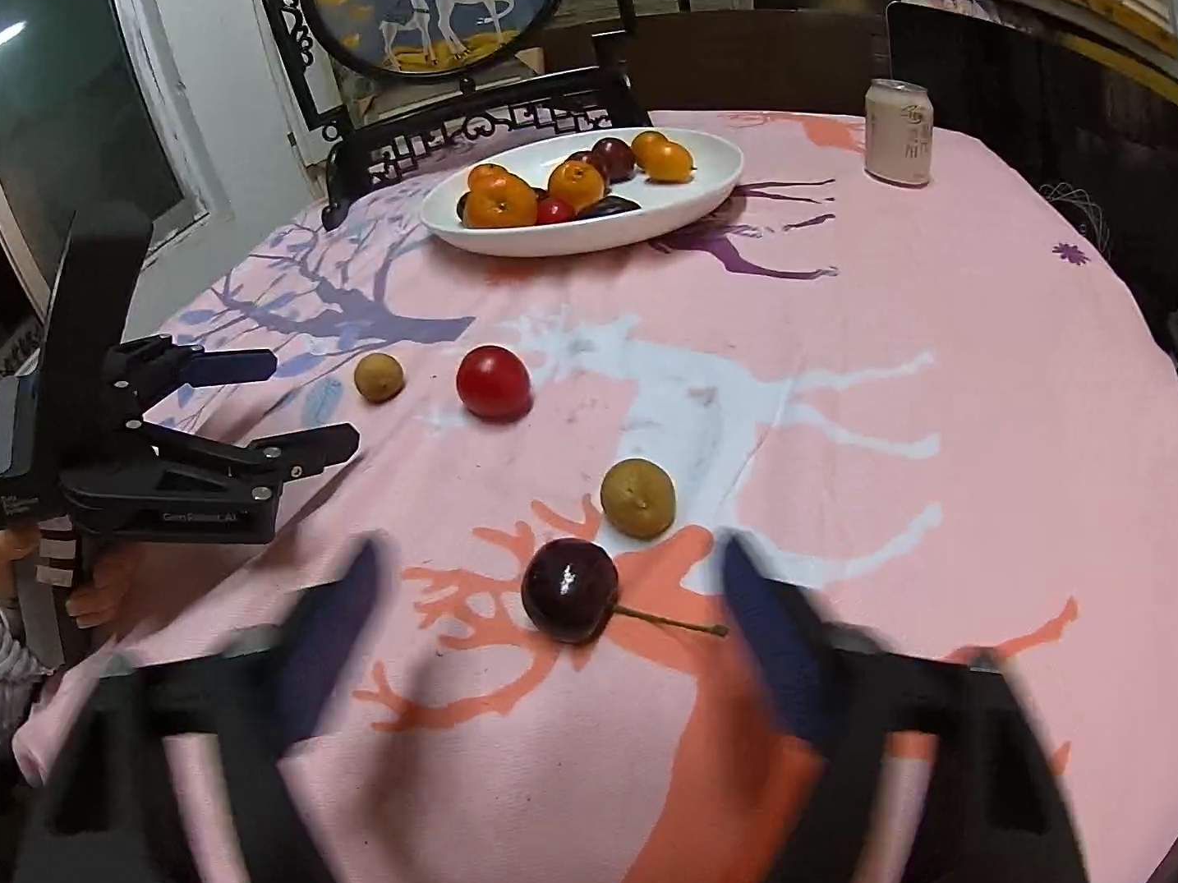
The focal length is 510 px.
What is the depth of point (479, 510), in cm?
18.7
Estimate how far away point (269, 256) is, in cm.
50.8
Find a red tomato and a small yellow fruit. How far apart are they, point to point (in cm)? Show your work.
Red tomato: at (492, 381), depth ~ 21.0 cm
Small yellow fruit: at (637, 497), depth ~ 15.6 cm
Difference across the image ~ 6.5 cm
Depth difference = 21.0 - 15.6 = 5.4 cm
Straight-line distance = sqrt(difference across the image**2 + depth difference**2) = sqrt(6.5**2 + 5.4**2) = 8.5 cm
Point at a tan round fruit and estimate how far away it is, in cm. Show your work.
Position in the image: (379, 376)
Edges: (365, 355), (392, 399)
Apparent size = sqrt((392 - 365)**2 + (399 - 355)**2) = 52 px
Actual size ~ 2.6 cm
Distance from the camera = focal length * actual size / apparent size = 510 * 2.6 / 52 = 25.5 cm
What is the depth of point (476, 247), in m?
0.308
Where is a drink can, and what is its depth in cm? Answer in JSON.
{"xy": [899, 131], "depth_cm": 30.1}
